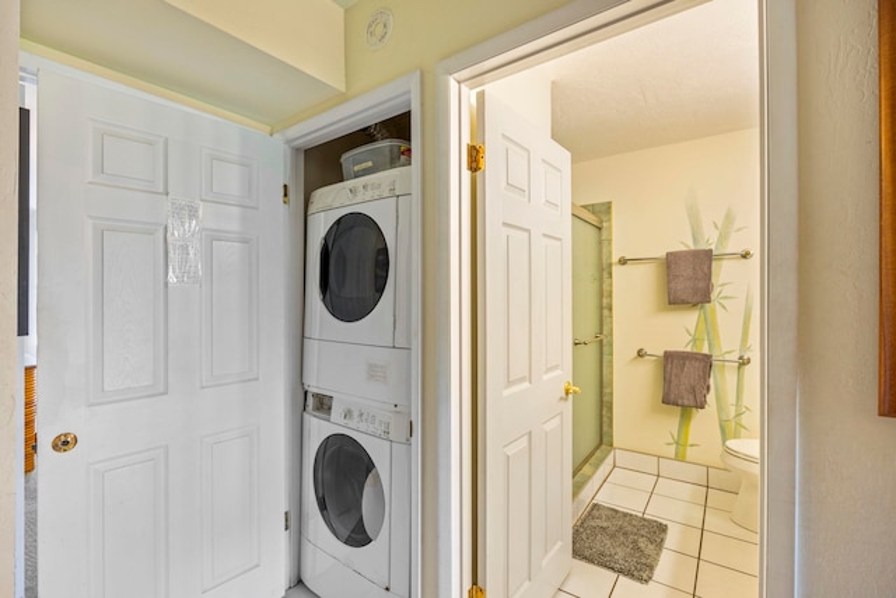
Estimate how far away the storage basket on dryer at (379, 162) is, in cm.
171.1
